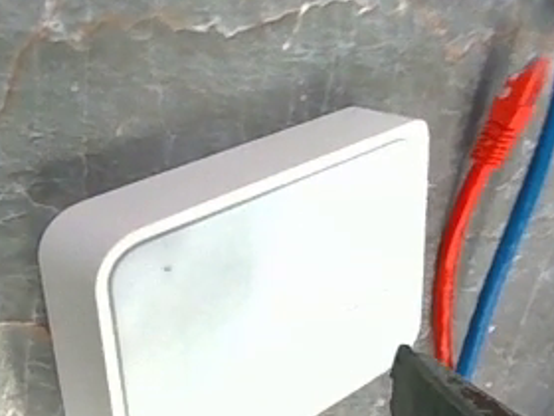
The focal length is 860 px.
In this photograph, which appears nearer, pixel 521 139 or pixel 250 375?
pixel 250 375

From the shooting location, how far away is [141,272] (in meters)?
0.168

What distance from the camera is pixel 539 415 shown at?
381 mm

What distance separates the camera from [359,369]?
22.9 centimetres

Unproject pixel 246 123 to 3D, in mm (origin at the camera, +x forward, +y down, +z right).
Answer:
(210, -20, -8)

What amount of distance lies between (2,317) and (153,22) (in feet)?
0.229

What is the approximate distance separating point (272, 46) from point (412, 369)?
9.9 cm

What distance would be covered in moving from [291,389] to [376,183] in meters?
0.055

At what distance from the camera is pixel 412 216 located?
229mm

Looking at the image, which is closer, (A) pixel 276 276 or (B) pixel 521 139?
(A) pixel 276 276

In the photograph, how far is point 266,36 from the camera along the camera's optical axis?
20.7cm

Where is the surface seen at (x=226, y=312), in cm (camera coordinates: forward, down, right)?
(18.7, 2.3, -1.2)

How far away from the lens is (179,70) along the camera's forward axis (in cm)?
19.1

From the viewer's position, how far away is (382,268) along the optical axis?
0.226 meters

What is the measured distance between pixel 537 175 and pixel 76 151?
0.165 m

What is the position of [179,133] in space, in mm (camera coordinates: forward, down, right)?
(195, -17, -23)

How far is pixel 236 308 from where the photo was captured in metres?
0.189

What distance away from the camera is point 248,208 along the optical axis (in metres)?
0.185

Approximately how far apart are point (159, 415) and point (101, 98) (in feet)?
0.223

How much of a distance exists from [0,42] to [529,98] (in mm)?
170
